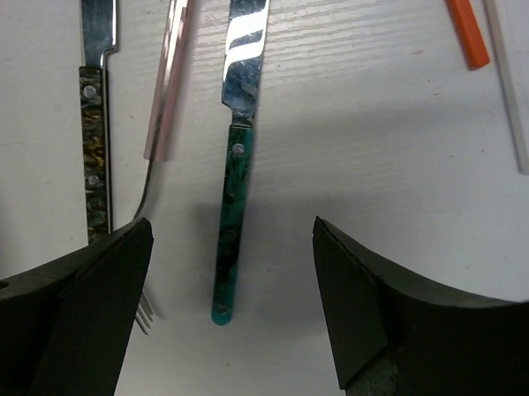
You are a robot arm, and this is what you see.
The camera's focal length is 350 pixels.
[request] The dark-handled knife near (96, 149) is how far from the camera? Roughly is fine. Say it as you would aloud.
[reply] one hundred seventy-nine millimetres
[request] Determine which is closer to the fingertips between the pink-handled fork near (168, 78) and the green-handled knife near (233, 193).
[reply] the green-handled knife
[request] Left or right of the claw is the dark-handled knife near (96, 149)?
[reply] left
[request] Figure out the distance from the fingertips to the white stick near (507, 78). Roughly is fine. Say it as you would aloud.
[reply] one hundred forty-one millimetres
